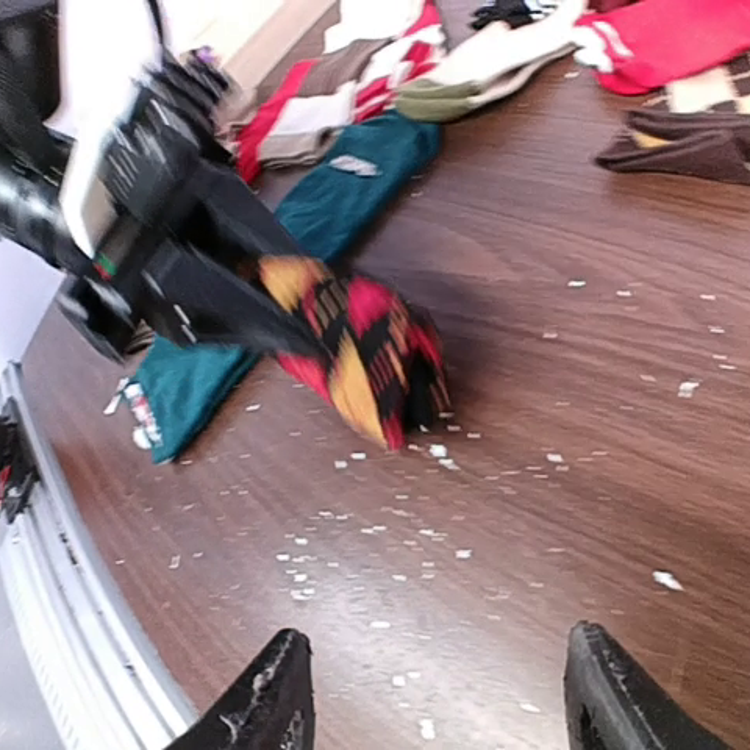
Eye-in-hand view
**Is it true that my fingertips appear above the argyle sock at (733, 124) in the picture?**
no

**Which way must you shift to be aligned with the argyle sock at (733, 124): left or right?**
right

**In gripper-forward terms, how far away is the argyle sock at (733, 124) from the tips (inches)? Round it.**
5

